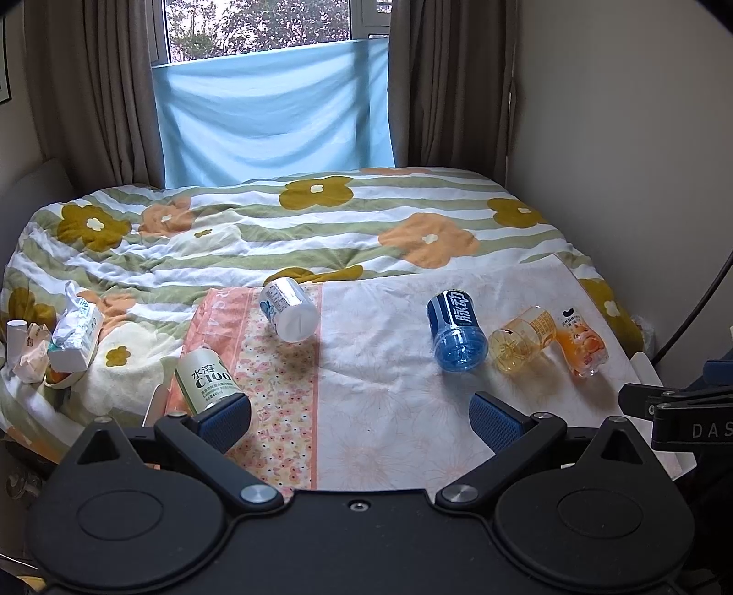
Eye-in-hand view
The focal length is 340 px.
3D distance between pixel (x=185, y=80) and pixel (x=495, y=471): 1765 millimetres
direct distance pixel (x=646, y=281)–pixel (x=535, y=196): 662 millimetres
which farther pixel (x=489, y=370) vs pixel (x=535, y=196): Pixel (x=535, y=196)
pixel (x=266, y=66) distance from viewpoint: 1191 millimetres
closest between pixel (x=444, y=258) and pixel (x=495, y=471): Pixel (x=495, y=471)
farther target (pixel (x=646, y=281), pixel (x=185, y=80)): Pixel (x=185, y=80)
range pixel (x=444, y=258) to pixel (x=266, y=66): 1211 millimetres
